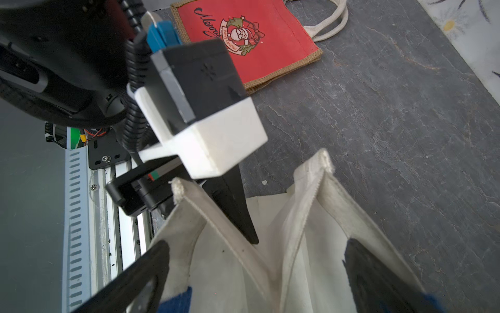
To center on the canvas bag seen at 268,41, the arm must translate right.
The gripper's remaining advance to be level with the canvas bag seen at 268,41 is 0.38 m.
